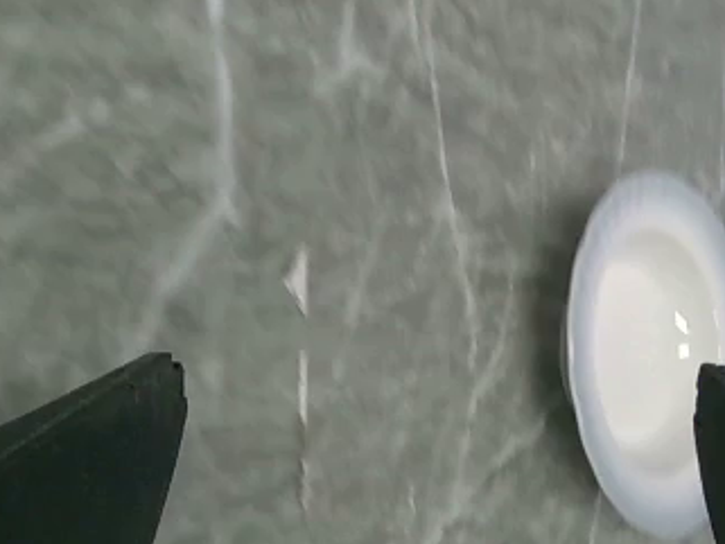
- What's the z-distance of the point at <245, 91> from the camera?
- about 323 mm
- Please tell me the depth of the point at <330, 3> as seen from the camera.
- about 354 mm
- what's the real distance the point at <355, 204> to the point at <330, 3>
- about 80 mm
